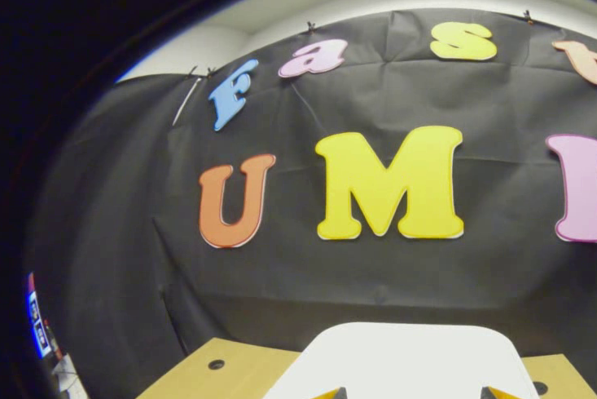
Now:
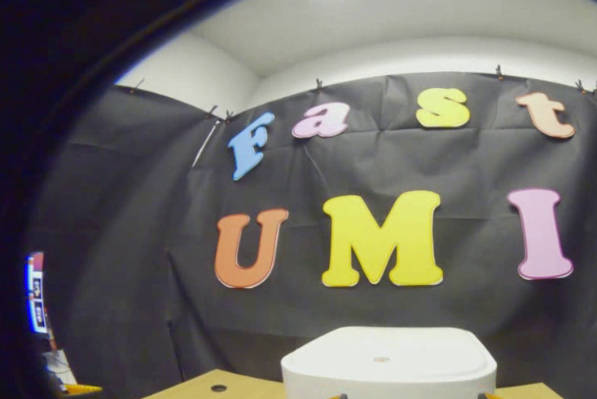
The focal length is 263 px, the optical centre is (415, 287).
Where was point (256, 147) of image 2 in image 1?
[239, 94]
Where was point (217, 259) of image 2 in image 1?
[202, 217]
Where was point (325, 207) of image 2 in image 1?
[318, 148]
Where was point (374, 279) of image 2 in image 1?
[379, 230]
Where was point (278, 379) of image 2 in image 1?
[277, 346]
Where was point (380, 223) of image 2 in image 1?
[386, 164]
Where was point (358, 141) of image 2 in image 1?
[358, 74]
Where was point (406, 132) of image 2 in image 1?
[418, 63]
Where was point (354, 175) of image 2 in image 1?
[353, 109]
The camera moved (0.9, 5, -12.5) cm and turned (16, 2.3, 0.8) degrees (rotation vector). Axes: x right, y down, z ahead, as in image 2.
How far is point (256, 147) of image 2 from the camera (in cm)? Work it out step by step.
Same point in image 1: (239, 94)
Lens distortion: too large to triangulate
Depth by eye ≈ 74.8 cm
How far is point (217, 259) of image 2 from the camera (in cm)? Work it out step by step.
Same point in image 1: (202, 217)
Lens distortion: too large to triangulate
Depth by eye ≈ 72.5 cm
